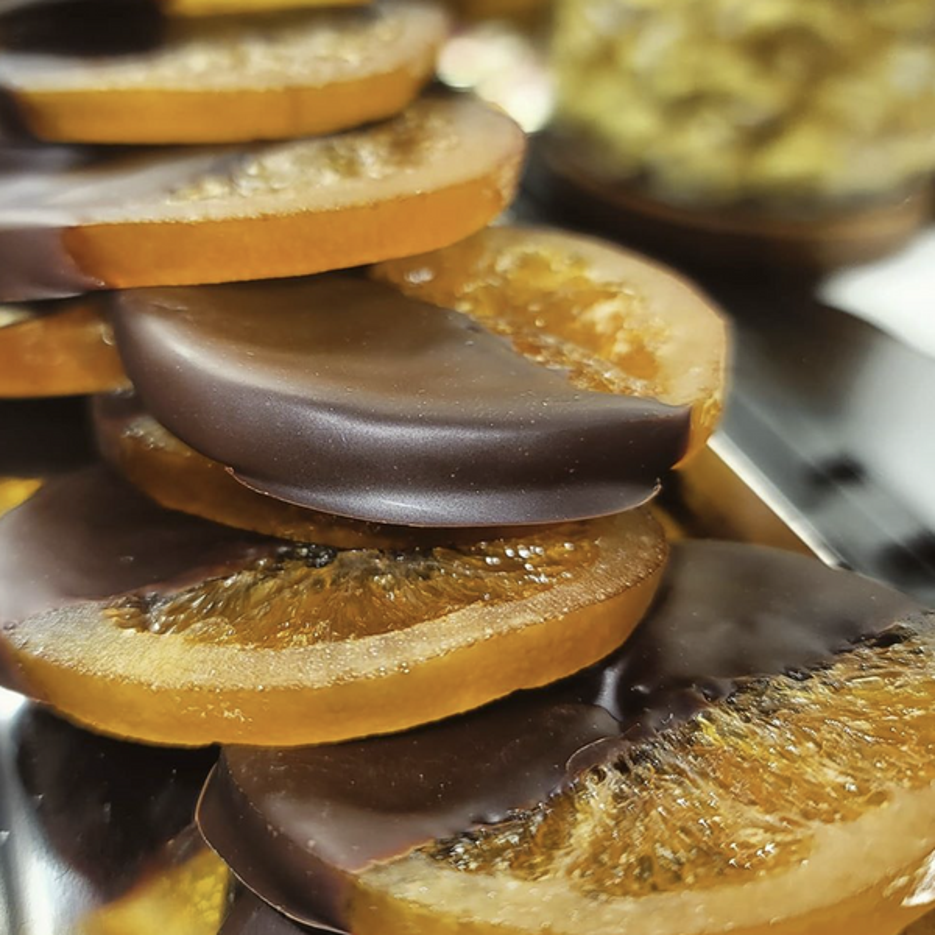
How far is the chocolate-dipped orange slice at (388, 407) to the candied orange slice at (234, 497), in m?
0.024 m.
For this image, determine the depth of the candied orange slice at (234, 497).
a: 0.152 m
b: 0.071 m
a
